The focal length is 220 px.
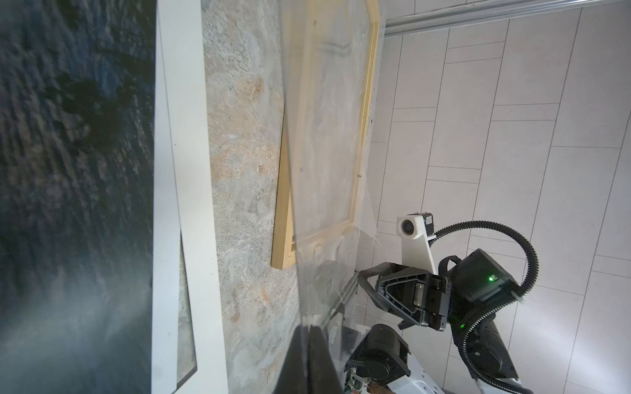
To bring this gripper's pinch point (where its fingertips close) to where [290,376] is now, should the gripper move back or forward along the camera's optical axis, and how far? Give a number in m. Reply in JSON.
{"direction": "back", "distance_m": 0.030}

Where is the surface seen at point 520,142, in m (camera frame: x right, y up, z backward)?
(0.572, 0.166, -0.583)

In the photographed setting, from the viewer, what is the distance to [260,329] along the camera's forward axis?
23.2 centimetres

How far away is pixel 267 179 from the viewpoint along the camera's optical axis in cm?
20.7

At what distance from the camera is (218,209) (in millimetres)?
158

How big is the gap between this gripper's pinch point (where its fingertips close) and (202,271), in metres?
0.091

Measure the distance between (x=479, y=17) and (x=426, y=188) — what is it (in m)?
0.437

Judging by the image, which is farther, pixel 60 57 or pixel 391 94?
pixel 391 94

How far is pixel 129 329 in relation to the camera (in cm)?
11.3

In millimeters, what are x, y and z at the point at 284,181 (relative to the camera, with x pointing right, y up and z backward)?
(-21, 26, -224)

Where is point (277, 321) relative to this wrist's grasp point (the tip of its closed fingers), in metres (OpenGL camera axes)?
(-0.032, -0.076, -0.173)

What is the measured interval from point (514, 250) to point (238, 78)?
78.9 cm

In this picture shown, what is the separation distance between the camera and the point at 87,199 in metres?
0.092

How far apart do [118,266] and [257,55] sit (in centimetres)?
16.3

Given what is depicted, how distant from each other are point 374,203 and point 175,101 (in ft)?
2.264

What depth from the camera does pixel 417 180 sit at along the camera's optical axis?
68.4 centimetres

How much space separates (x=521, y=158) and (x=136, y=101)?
32.16 inches

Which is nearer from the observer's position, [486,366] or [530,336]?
[486,366]

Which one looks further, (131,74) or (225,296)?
(225,296)

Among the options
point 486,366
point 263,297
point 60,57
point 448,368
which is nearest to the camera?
point 60,57

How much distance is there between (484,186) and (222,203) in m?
0.731

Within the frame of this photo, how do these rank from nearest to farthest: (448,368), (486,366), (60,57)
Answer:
(60,57) < (486,366) < (448,368)

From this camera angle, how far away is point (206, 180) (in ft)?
0.474

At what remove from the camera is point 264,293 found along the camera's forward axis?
0.231 metres

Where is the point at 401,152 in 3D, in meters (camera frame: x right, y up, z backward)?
(0.305, 0.170, -0.696)

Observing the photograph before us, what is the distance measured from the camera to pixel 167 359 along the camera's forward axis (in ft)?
0.446

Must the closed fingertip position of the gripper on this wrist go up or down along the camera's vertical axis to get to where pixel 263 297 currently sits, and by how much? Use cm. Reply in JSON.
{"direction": "down", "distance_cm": 3.5}
